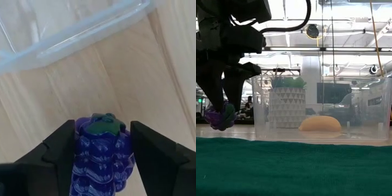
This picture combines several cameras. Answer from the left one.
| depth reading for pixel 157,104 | 146 mm |
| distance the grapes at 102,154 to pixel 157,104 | 73 mm |
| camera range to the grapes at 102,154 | 95 mm |
